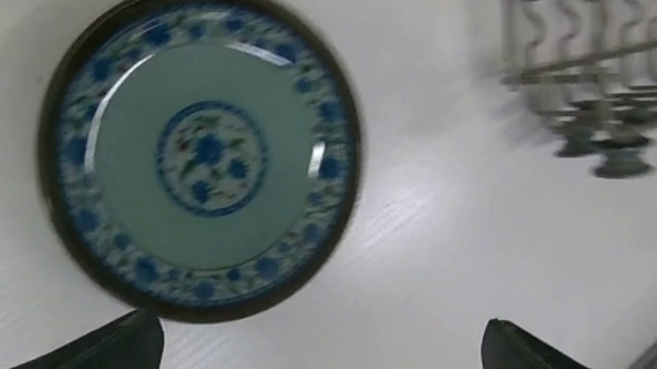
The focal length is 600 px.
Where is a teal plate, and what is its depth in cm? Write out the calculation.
Pixel: (199, 135)
Endpoints: (40, 153), (359, 153)
Apparent size = 359 - 40 = 319 px
Actual size ≈ 14.6 cm
Distance from the camera = focal length · actual size / apparent size = 600 · 14.6 / 319 = 27.5 cm
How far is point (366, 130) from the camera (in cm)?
32.6
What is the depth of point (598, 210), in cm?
43.2
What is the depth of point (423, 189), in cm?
35.4
